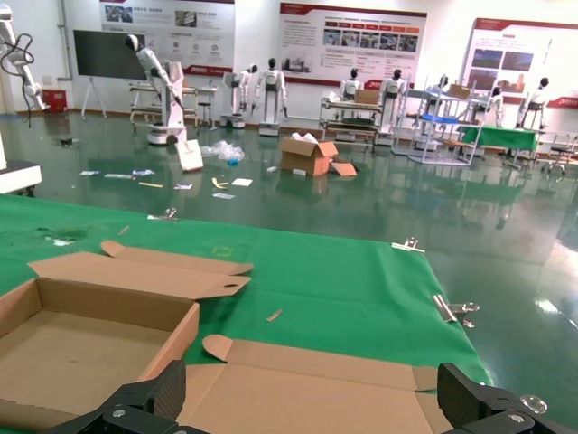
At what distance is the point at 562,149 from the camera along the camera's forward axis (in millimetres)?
6117

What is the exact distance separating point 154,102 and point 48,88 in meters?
1.942

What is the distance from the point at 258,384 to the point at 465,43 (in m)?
7.298

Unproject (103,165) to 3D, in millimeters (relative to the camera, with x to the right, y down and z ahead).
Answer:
(-2240, -639, 4200)

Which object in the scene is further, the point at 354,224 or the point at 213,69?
the point at 213,69

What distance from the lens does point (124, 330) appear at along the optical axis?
1.597 feet

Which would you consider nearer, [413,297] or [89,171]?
[413,297]

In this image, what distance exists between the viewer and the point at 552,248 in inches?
114.99

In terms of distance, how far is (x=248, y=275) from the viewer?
659 mm

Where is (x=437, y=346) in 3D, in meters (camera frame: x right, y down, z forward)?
(0.213, 0.185, 0.510)

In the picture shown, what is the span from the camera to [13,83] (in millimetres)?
6485

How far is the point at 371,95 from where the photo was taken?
6.623 meters

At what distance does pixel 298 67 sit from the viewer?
6.679 meters

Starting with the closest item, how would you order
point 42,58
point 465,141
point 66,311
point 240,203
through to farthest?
1. point 66,311
2. point 240,203
3. point 465,141
4. point 42,58

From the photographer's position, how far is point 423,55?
6.319 meters

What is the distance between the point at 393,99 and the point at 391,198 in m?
3.444

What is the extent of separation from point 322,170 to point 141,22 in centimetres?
500.1

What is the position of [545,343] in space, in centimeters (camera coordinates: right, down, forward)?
(126.4, 61.3, 173.4)

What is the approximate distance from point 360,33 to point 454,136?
2.521 metres

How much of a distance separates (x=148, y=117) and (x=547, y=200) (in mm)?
6935

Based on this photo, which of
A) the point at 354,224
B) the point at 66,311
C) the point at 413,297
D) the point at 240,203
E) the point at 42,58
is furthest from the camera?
the point at 42,58

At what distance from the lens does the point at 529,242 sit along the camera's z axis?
299.0 cm

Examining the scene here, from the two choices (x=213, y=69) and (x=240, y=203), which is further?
(x=213, y=69)
